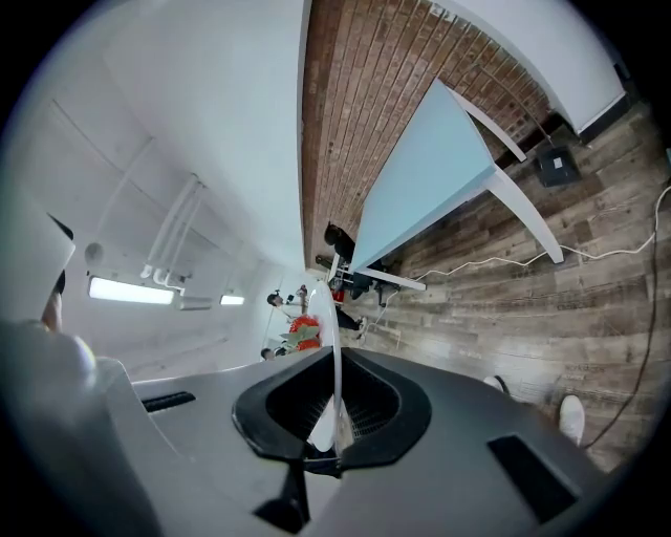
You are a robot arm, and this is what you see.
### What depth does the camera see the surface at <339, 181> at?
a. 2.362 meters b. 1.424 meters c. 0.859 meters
b. 1.424 meters

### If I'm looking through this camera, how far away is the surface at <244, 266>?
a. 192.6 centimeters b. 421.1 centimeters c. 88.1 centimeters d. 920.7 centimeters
b. 421.1 centimeters

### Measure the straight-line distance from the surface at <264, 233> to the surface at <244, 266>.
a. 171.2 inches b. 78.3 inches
b. 78.3 inches

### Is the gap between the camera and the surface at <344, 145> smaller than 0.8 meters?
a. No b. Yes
a. No

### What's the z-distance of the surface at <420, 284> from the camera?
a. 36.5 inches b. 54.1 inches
b. 54.1 inches

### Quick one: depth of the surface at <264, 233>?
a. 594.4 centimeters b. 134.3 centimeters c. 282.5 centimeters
c. 282.5 centimeters

